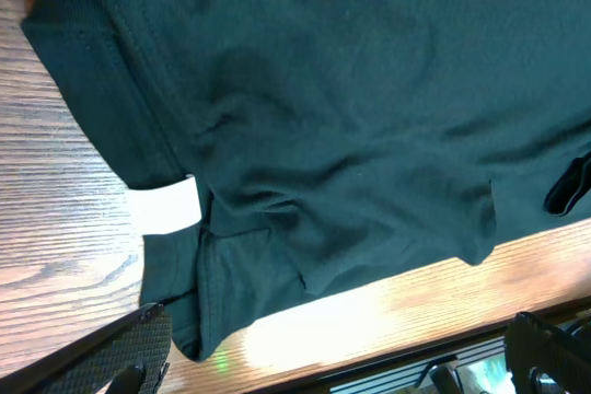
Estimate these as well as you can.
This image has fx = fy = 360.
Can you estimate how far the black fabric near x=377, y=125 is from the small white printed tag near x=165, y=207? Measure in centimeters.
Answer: The estimated distance from the black fabric near x=377, y=125 to the small white printed tag near x=165, y=207 is 12.3 centimetres.
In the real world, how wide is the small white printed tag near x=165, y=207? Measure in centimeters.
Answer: The physical width of the small white printed tag near x=165, y=207 comes out to 3.5 centimetres.
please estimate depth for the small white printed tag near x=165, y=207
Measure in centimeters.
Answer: The distance between the lens and the small white printed tag near x=165, y=207 is 18.6 centimetres.
